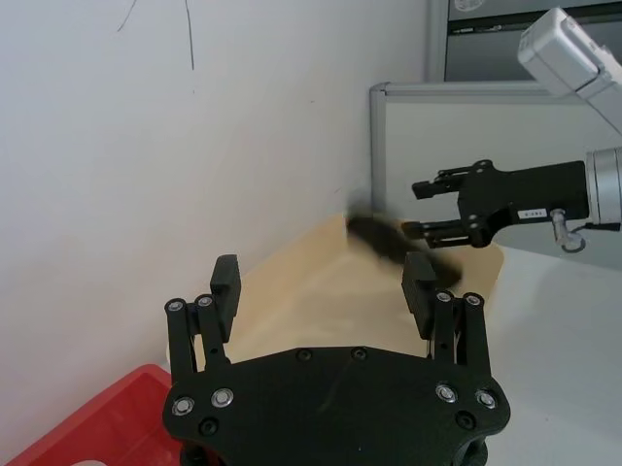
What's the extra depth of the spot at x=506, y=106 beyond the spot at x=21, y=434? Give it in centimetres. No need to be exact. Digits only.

37

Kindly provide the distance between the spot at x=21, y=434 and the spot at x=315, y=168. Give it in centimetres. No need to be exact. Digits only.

53

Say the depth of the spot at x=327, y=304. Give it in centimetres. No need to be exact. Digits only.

56

